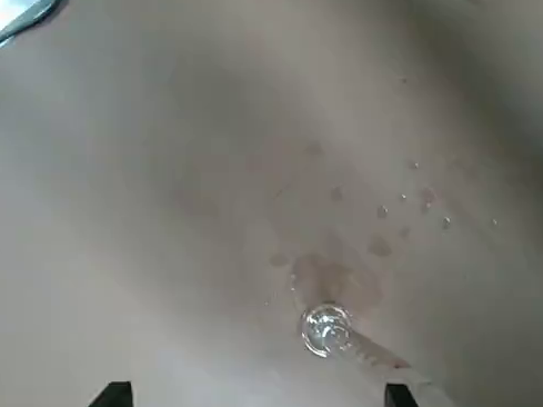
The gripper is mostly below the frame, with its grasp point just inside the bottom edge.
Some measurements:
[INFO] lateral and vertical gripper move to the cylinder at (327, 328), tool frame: 4.9 centimetres to the right, 7.2 centimetres down.
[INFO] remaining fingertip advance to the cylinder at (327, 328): 29.9 centimetres.
